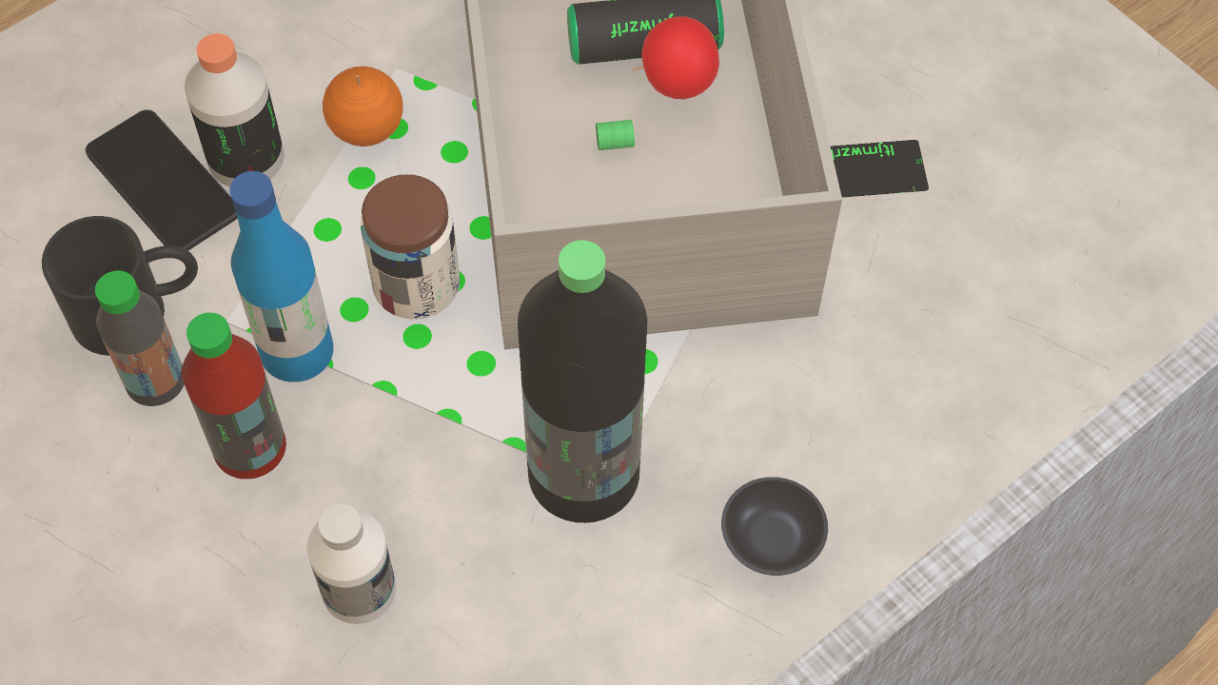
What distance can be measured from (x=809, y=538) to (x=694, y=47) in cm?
43.1

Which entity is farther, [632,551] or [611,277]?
[632,551]

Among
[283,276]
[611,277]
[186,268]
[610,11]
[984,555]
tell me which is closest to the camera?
[984,555]

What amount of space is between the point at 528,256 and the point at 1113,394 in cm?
49.1

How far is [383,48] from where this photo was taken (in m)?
1.653

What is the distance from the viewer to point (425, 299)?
4.858ft

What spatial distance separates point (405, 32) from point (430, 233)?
0.317m

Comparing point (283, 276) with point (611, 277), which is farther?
point (283, 276)

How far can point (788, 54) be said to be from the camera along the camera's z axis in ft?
4.839

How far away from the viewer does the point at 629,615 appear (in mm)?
1386

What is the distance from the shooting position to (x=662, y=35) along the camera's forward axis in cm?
155.3

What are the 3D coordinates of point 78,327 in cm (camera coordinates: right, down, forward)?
(-42.3, -1.2, 146.3)

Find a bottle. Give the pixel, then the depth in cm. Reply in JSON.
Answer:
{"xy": [232, 399], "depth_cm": 133.0}

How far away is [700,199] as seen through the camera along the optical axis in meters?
1.569

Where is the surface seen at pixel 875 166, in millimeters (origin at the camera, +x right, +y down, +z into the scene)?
(231, -153, 1592)

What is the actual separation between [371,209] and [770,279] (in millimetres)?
318

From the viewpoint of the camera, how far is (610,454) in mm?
1328

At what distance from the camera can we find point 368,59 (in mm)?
1646
